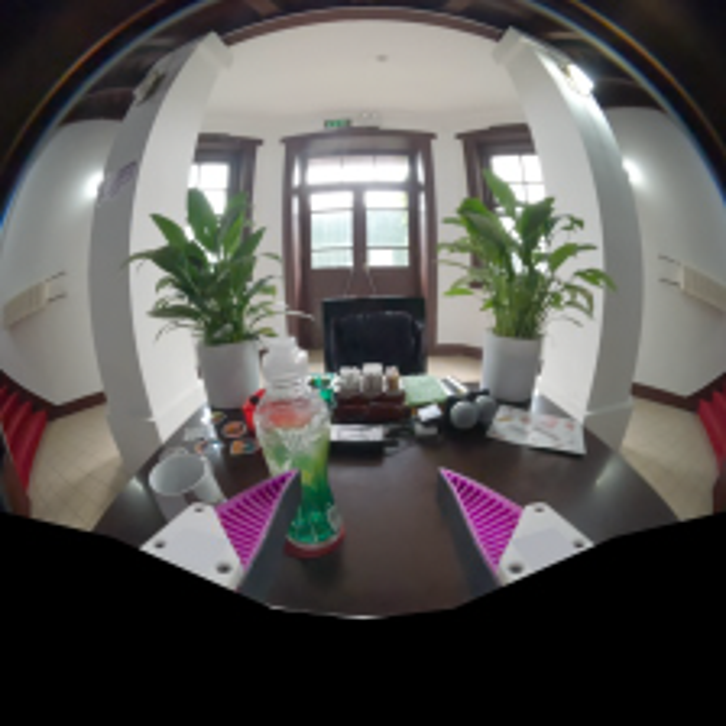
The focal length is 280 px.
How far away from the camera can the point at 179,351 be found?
1.30m

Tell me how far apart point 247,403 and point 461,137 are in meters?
3.84

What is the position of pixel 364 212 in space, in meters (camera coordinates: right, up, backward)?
(-0.003, 1.921, -3.297)

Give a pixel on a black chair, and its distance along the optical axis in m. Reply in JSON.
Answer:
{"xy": [377, 332], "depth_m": 1.090}

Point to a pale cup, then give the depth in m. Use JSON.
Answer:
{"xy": [186, 474], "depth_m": 0.286}

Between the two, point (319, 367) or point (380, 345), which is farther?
point (319, 367)

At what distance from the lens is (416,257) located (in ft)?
11.34

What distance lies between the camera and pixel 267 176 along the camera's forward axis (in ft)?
9.73

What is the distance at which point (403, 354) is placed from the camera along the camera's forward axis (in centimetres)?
108.5

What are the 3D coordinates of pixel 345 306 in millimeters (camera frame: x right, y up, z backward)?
(-83, 234, -1185)

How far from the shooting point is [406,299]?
1182 millimetres

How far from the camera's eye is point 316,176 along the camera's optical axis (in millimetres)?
3161

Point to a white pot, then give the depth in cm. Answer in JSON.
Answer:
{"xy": [231, 374], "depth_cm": 58.7}

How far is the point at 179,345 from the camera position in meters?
1.30

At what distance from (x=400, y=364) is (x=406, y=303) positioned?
0.926 feet

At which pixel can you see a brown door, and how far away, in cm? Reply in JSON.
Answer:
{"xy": [358, 215], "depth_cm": 331.3}

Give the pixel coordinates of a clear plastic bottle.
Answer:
(303, 455)

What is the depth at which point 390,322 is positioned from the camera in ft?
3.55

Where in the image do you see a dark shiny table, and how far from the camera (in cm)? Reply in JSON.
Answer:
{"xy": [390, 481], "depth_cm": 38.7}

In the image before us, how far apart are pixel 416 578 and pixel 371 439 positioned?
260 millimetres

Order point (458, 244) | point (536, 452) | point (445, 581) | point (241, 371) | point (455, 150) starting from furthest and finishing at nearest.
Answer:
point (455, 150)
point (458, 244)
point (241, 371)
point (536, 452)
point (445, 581)

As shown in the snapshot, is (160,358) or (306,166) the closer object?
(160,358)

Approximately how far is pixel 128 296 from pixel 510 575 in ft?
4.57
